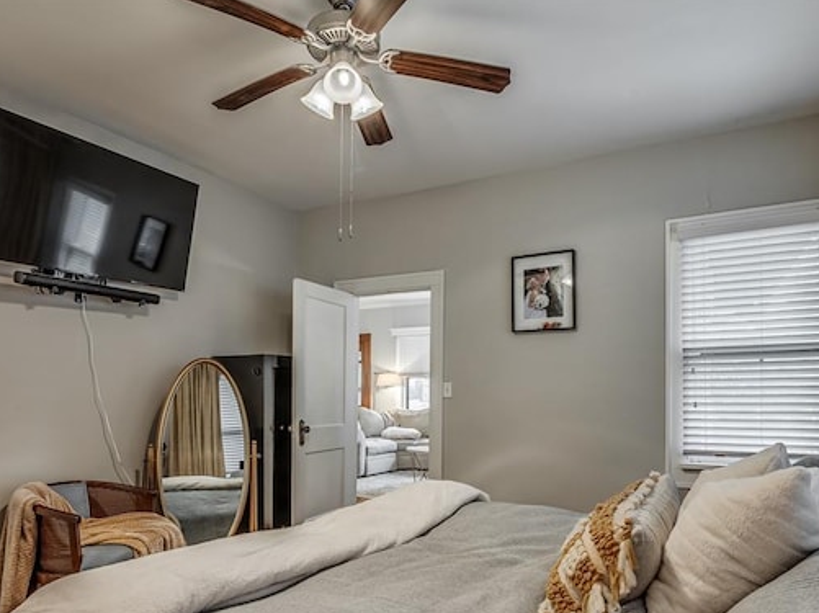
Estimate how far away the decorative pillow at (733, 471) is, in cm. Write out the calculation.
Endpoints: (685, 495), (789, 457)
Real size ~ 31.3 cm
Size in the image = sqrt((789 - 685)**2 + (495 - 457)**2) = 111 px
Focal length ~ 560 px
Distance = focal length * real size / size in the image = 560 * 31.3 / 111 = 157.9 cm
